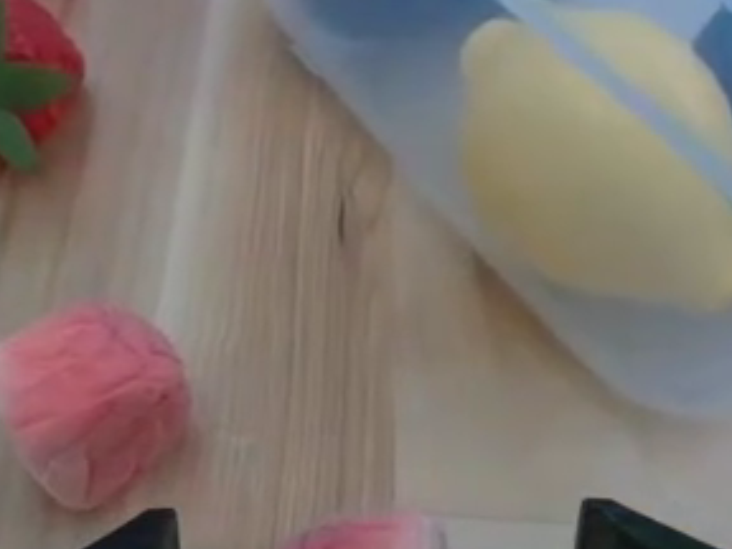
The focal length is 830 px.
Side to side, the width of the pink fruit located at (82,379) is about 2.7 cm.
The yellow lemon located at (590,199) sits 12.2 cm from the camera.
The pink fruit located at (82,379) sits 12.0 cm from the camera.
